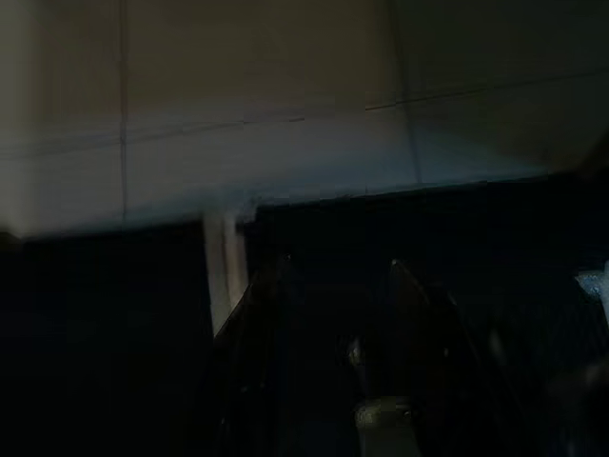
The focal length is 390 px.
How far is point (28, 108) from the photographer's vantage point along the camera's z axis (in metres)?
0.834

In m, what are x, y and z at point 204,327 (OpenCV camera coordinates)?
(-0.176, 0.170, 0.655)

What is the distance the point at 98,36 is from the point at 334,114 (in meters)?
0.562

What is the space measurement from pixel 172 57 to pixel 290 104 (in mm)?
284

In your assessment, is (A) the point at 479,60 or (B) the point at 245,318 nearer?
(B) the point at 245,318

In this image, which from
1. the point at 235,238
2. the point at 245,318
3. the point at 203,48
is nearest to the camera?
the point at 245,318

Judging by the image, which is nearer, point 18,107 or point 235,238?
point 235,238

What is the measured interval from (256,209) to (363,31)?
0.452m

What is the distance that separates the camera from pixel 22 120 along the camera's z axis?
83.0cm

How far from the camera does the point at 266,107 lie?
2.602 ft

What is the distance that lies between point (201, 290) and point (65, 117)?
19.71 inches

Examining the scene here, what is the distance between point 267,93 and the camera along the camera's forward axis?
2.627 ft

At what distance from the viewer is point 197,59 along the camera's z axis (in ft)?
2.717

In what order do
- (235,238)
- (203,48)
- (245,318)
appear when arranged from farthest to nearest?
(203,48) → (235,238) → (245,318)

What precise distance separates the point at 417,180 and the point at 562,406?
43.2 cm

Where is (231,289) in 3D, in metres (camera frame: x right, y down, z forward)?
(-0.132, 0.109, 0.670)

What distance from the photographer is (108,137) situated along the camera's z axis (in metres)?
0.801

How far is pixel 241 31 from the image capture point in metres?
0.836

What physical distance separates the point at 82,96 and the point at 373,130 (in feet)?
2.050

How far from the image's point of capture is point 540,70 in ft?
2.707

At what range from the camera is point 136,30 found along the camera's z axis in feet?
2.799

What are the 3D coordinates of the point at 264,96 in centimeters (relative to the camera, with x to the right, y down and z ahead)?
(-9.1, -26.9, 80.0)

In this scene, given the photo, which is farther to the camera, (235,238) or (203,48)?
(203,48)
